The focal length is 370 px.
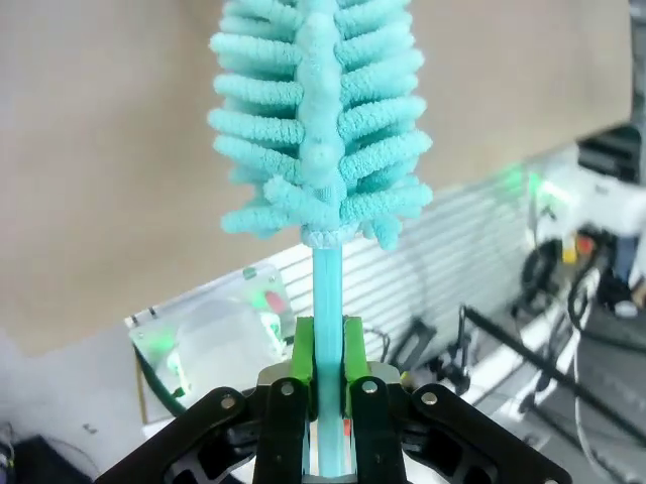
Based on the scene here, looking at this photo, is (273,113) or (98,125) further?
(98,125)

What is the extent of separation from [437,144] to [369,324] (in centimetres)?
38.8

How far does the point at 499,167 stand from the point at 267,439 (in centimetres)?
49.6

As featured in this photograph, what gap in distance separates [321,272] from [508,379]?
3.212 feet

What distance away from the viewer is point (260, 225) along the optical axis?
10.9 centimetres

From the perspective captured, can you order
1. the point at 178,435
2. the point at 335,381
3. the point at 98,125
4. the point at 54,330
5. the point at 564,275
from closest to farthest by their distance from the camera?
1. the point at 178,435
2. the point at 335,381
3. the point at 98,125
4. the point at 54,330
5. the point at 564,275

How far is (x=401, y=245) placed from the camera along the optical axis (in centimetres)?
64.4

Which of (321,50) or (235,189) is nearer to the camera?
(321,50)

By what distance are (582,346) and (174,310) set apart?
3.480m

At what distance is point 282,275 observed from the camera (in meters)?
0.557

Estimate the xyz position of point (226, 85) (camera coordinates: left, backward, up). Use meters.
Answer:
(0.030, -0.103, 0.050)

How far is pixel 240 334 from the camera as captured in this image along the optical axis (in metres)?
0.468

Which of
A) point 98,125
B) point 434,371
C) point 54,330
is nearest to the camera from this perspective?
point 98,125

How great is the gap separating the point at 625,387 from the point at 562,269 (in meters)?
2.564

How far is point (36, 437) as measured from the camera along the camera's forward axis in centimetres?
102.3

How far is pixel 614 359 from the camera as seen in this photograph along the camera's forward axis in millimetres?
2432

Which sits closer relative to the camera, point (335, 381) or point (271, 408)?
point (271, 408)

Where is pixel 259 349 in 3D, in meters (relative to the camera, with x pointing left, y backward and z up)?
(0.082, -0.459, -0.132)

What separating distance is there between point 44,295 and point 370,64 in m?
0.345

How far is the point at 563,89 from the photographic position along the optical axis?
0.477m

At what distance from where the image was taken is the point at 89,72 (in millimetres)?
227

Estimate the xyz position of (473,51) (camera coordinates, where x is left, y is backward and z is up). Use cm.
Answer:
(-18.3, -37.6, 23.8)

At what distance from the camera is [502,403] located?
926mm
